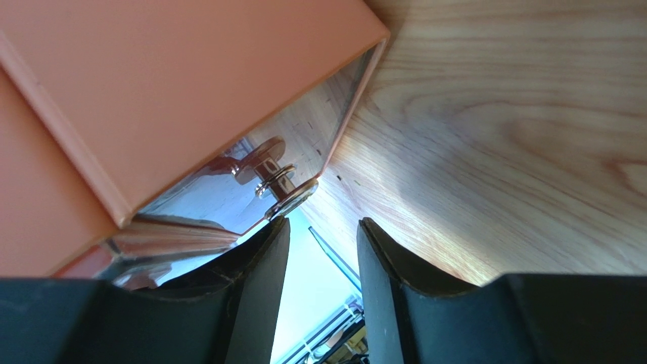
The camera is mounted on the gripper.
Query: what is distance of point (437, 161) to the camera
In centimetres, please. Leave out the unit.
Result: 10.4
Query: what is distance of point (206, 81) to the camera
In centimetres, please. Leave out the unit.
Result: 6.9
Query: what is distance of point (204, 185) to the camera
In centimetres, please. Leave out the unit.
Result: 9.1
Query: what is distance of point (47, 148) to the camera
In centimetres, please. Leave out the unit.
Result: 6.4
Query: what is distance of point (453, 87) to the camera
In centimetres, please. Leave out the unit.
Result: 7.7
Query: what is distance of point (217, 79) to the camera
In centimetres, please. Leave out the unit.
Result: 6.9
